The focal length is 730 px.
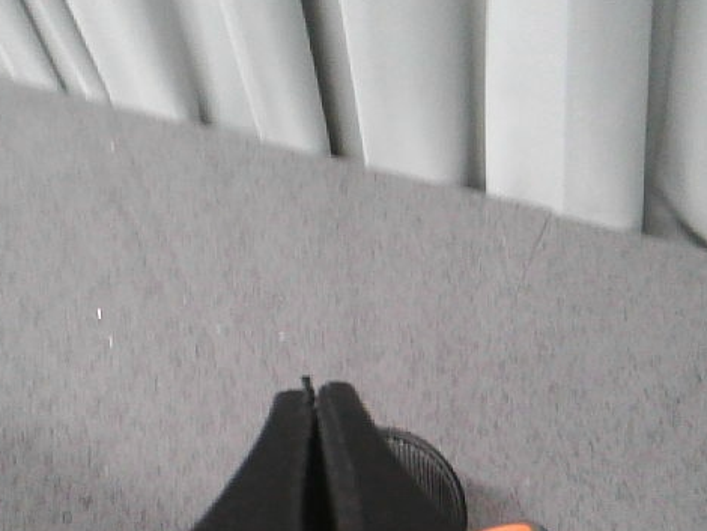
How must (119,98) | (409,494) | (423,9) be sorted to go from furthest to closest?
(119,98)
(423,9)
(409,494)

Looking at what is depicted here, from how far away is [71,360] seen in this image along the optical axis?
58.5 centimetres

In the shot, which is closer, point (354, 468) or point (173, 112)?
point (354, 468)

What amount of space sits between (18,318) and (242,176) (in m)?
0.24

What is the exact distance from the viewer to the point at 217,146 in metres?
0.74

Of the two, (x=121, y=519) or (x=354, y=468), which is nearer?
(x=354, y=468)

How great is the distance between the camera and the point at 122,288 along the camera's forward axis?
2.062 feet

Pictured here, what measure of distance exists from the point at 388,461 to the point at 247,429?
453 mm

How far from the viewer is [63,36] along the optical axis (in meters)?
0.73

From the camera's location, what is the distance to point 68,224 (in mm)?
689

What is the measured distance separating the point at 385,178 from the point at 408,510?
608 mm

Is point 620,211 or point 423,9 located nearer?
point 423,9

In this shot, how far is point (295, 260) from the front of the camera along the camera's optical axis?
0.62 m

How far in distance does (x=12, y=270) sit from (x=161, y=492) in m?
0.28

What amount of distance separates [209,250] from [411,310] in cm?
19.1

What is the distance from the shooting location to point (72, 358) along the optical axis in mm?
586

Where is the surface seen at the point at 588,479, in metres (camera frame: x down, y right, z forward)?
(0.134, 0.148, 0.478)

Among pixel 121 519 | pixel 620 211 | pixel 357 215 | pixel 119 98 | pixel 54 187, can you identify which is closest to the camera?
pixel 121 519

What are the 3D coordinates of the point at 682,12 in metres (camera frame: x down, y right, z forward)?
(-0.171, 0.222, 0.508)

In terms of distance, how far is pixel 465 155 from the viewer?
66.0 cm

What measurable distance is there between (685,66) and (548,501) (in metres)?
0.32

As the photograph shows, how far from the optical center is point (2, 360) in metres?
0.59

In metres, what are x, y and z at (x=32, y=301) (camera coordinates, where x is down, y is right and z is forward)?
(0.031, -0.279, 0.633)
